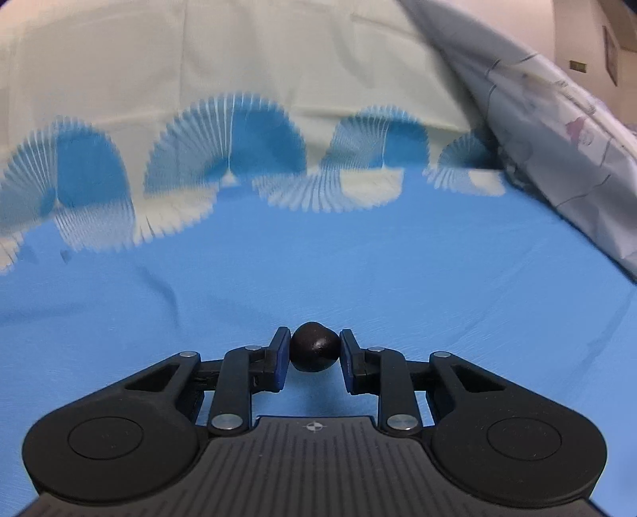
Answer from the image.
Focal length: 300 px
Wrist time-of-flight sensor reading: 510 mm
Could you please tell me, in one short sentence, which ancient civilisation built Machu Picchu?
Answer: Machu Picchu was built by the Inca.
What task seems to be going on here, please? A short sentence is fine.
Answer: The gripper seems to be grasping a small, dark, round object.
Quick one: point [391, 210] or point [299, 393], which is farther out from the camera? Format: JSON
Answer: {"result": "point [391, 210]"}
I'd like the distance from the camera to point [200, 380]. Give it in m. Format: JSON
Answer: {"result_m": 0.085}
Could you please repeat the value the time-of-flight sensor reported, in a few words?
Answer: 510 mm
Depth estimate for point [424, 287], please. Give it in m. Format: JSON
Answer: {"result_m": 0.256}
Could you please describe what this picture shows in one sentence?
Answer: A black two-fingered gripper has a small, dark, round object between its fingertips, in front of a blue cloth with a cream section and fan-shaped patterns.
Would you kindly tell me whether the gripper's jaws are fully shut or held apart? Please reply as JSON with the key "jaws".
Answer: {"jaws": "held apart"}
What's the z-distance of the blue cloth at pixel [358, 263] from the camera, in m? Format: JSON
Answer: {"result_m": 0.284}
